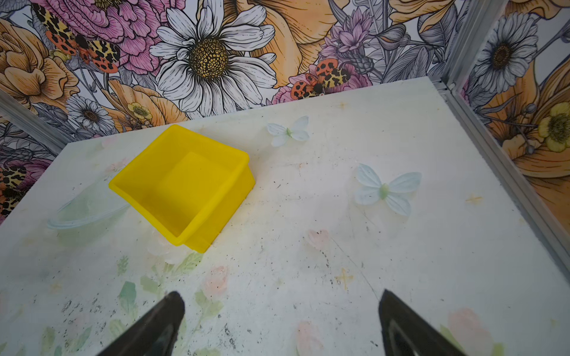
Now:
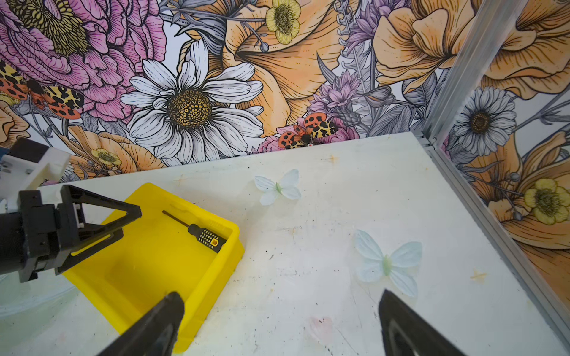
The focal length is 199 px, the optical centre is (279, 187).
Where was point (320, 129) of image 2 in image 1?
[331, 77]
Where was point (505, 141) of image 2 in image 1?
[524, 70]
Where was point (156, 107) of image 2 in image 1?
[179, 58]
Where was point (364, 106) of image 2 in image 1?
[376, 49]
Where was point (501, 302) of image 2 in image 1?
[493, 220]
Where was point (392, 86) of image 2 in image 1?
[406, 24]
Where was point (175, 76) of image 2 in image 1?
[195, 24]
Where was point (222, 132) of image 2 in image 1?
[238, 83]
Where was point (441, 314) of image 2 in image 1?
[429, 228]
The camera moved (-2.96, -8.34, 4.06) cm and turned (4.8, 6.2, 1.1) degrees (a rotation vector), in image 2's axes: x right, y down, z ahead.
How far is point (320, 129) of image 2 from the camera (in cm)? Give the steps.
In image 1: (331, 77)
Lens distortion: small, but non-square pixels can throw off triangulation
Depth ~ 49.9 cm
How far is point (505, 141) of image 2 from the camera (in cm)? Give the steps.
In image 1: (524, 70)
Lens distortion: small, but non-square pixels can throw off triangulation
Depth ~ 35.3 cm
